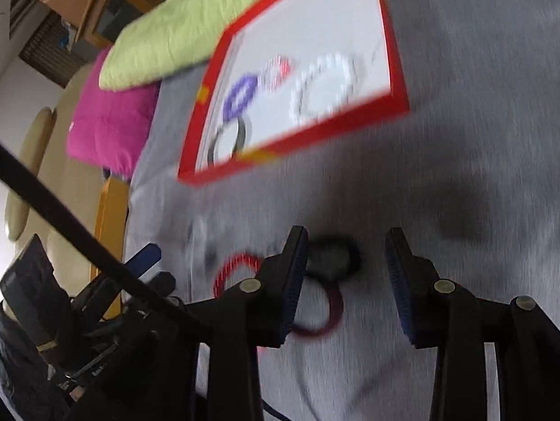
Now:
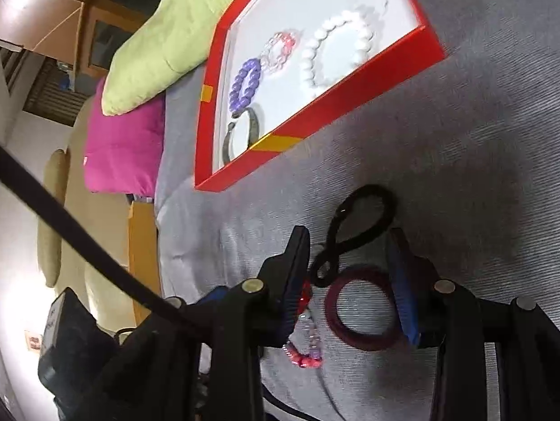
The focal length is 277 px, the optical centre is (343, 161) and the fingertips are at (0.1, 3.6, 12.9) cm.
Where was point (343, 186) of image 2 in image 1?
[309, 202]
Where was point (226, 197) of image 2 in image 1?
[203, 192]
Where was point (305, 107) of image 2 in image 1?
[288, 131]
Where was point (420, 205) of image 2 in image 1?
[373, 226]
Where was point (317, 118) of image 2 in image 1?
[297, 141]
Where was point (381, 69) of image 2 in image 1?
[355, 114]
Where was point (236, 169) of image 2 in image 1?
[218, 170]
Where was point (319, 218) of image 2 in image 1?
[285, 225]
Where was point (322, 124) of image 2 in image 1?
[299, 147]
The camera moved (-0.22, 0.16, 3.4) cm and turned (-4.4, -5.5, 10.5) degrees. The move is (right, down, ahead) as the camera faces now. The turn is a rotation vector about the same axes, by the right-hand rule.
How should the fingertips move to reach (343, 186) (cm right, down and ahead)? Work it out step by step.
Match in image 1: (309, 202)
Lens distortion: small
Corrected for the turn = (309, 202) rotated by (4.4, 5.5, -10.5) degrees = (342, 183)
Parallax in y = 183 - 186 = -3 px, too small to triangulate
Estimated depth ~ 16.2 cm
Right of the camera = (x - centre x) * depth / focal length = (343 - 343) * 16.2 / 277 = 0.0 cm
Down from the camera = (y - centre y) * depth / focal length = (186 - 161) * 16.2 / 277 = 1.5 cm
From the fingertips = (right, down, depth) - fingertips = (0.0, 1.5, 16.2) - (0.1, 3.6, 12.9) = (-0.1, -2.1, 3.3) cm
Would the fingertips close on that exact spot? no
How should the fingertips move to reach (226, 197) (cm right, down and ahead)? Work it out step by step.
Match in image 1: (203, 192)
Lens distortion: too large to triangulate
Estimated depth ~ 26.6 cm
Right of the camera ~ -12.2 cm
Down from the camera ~ 3.7 cm
From the fingertips = (right, down, depth) - fingertips = (-12.2, 3.7, 26.6) - (0.1, 3.6, 12.9) = (-12.3, 0.1, 13.7) cm
Would the fingertips close on that exact spot? no
